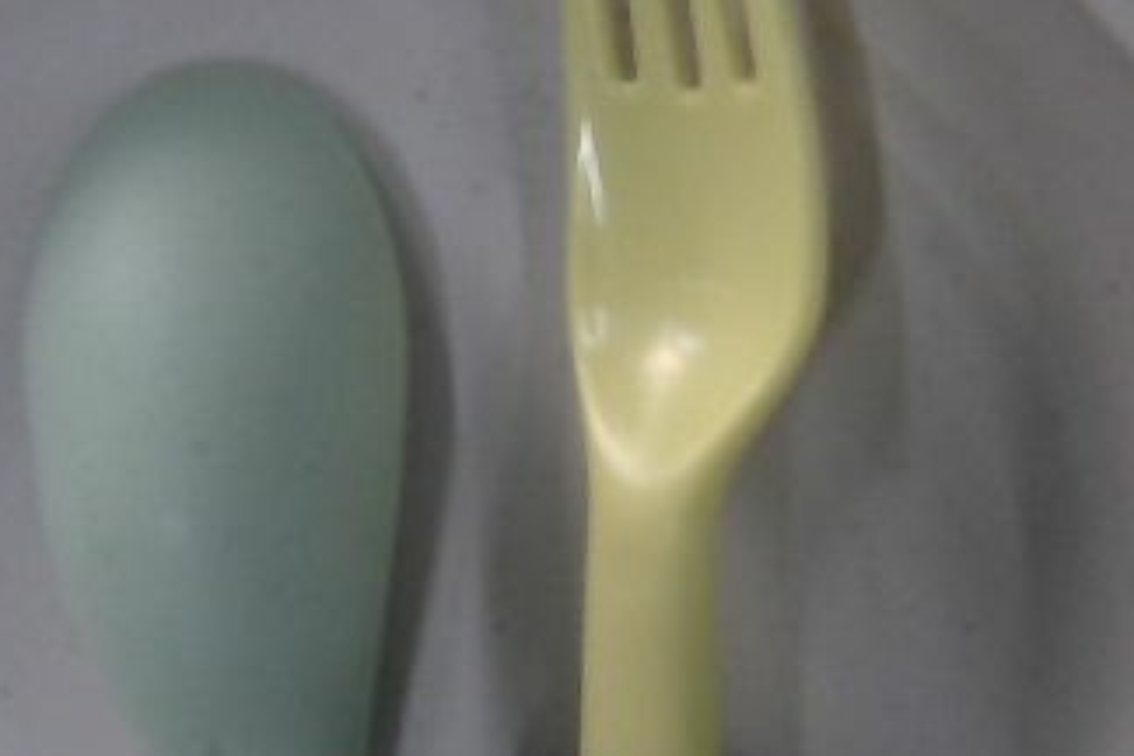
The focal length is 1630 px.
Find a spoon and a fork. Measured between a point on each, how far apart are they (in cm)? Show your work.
Spoon: at (218, 334), depth ~ 14.5 cm
Fork: at (694, 127), depth ~ 14.1 cm
Gap across the image ~ 4.6 cm
Depth gap = 14.5 - 14.1 = 0.4 cm
Distance = sqrt(gap across the image**2 + depth gap**2) = sqrt(4.6**2 + 0.4**2) = 4.6 cm
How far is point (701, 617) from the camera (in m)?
0.144
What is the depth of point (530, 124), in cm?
14.9
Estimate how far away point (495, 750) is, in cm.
15.8
